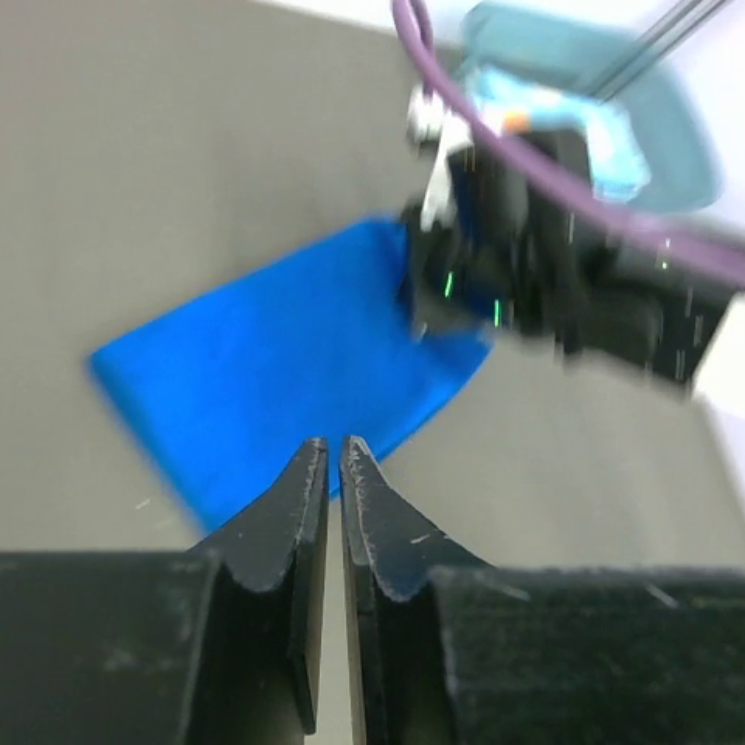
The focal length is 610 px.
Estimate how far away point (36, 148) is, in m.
0.45
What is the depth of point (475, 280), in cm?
36.7
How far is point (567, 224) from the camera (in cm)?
31.8
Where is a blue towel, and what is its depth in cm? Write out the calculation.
Location: (295, 353)
Endpoints: (248, 276), (332, 443)
Span in the image = √((332 - 248)² + (443 - 276)²) = 187 px
True span ≈ 14.5 cm
Depth = focal length × true span / span in the image = 610 × 14.5 / 187 = 47.3 cm
